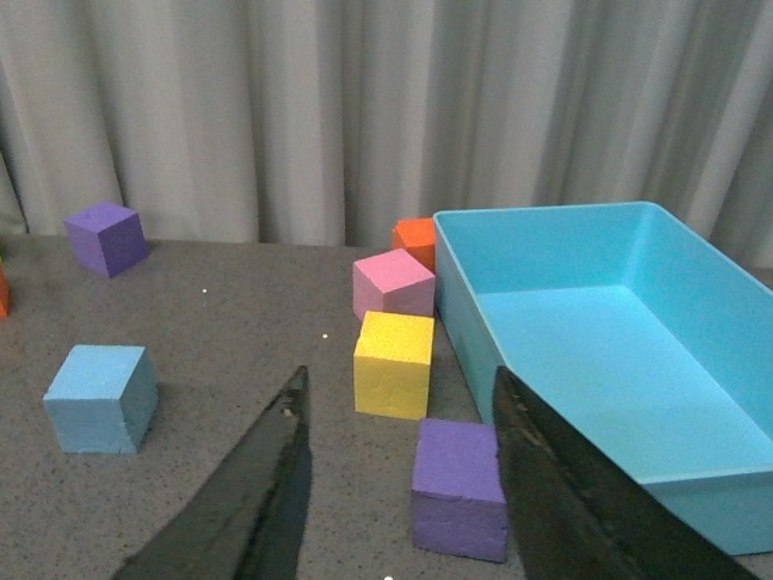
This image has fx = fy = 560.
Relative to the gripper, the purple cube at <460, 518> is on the right.
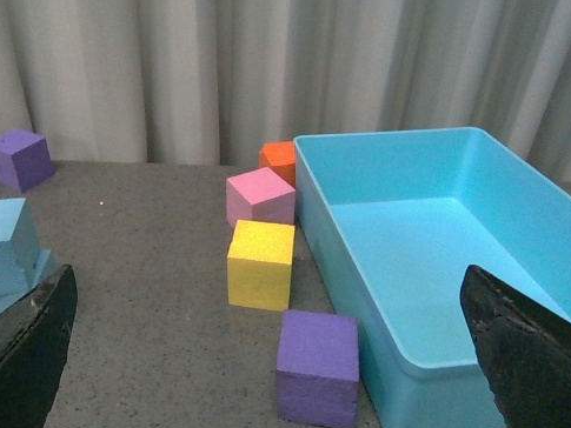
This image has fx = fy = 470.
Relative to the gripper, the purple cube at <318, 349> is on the right.
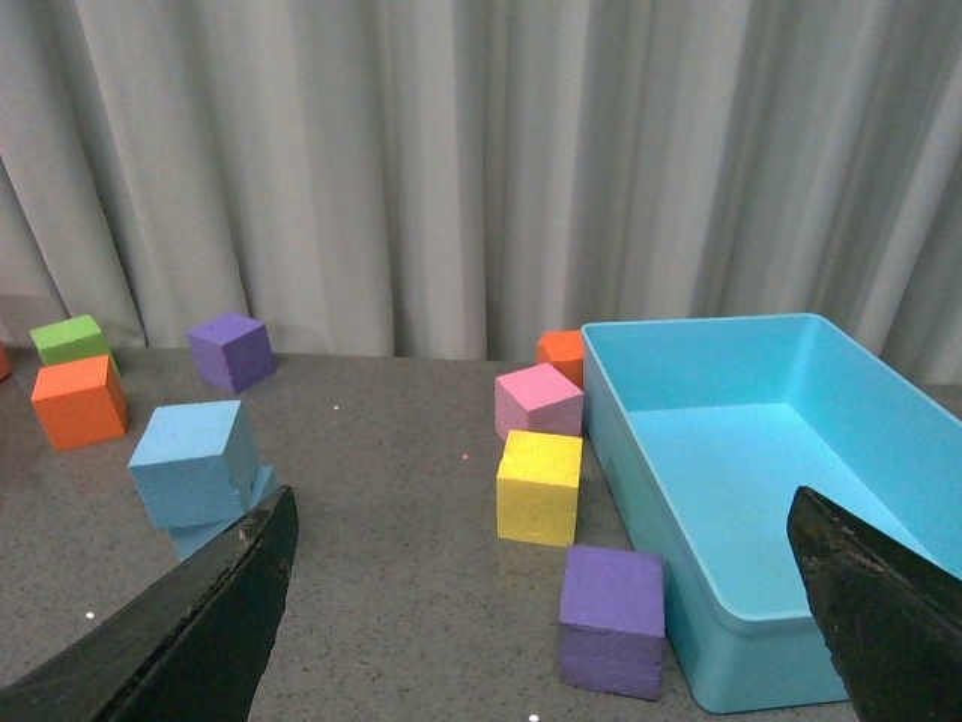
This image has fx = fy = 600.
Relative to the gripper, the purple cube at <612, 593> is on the right.
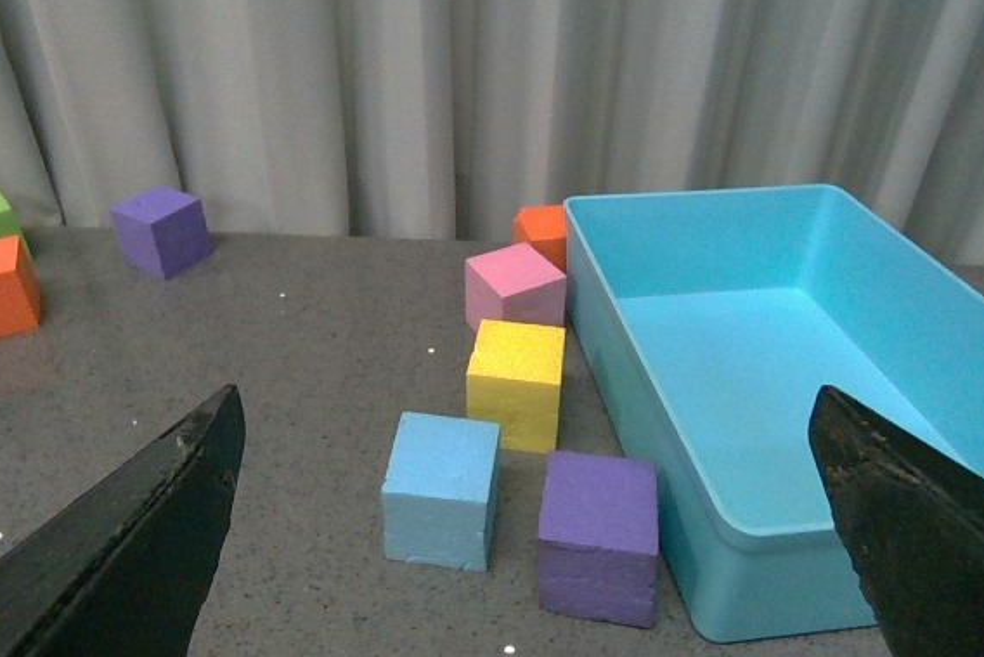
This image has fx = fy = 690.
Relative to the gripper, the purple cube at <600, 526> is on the right.
